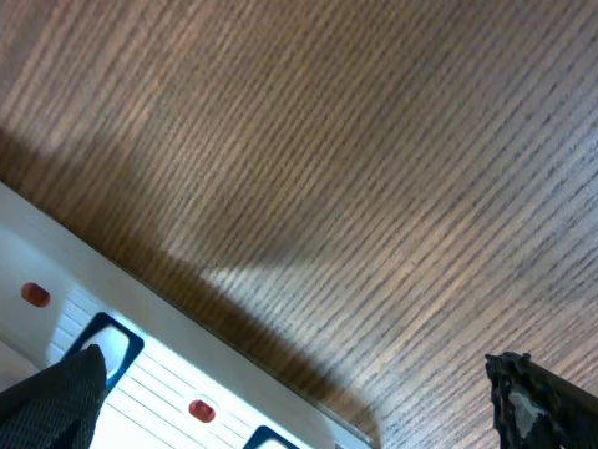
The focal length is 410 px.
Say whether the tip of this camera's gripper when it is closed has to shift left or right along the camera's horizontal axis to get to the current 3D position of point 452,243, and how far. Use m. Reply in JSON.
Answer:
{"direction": "right", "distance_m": 0.044}

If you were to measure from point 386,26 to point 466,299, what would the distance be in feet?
0.26

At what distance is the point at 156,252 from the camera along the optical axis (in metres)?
0.12

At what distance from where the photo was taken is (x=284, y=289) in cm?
12.3

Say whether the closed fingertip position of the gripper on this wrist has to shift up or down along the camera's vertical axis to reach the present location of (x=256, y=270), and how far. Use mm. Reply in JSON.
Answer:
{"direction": "up", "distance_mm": 21}

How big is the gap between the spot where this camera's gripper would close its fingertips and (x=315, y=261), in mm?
34

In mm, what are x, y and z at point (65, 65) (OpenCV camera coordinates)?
(-66, -45, 113)

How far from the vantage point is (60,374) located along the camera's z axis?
0.08 metres

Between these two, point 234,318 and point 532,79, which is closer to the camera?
point 532,79

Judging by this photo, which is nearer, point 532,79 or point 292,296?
point 532,79

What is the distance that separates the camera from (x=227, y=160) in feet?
0.38

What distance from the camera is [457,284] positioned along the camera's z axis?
4.60 inches

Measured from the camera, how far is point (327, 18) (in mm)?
103

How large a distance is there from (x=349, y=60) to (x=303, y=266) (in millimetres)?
58

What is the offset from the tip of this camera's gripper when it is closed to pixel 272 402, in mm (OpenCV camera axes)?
(-8, 18, 24)

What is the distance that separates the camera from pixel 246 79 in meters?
0.11

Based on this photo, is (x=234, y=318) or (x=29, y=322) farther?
(x=234, y=318)

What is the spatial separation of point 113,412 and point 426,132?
11.4 centimetres

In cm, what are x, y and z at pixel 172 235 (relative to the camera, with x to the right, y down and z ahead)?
(-3.8, 0.3, 12.2)

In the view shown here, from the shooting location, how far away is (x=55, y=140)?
0.12m

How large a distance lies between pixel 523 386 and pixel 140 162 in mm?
111

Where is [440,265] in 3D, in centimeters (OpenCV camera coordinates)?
(4.1, 1.2, 11.6)

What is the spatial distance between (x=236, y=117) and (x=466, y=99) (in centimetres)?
6.1

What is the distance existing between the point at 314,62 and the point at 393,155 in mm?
32

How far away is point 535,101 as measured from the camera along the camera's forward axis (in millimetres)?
103
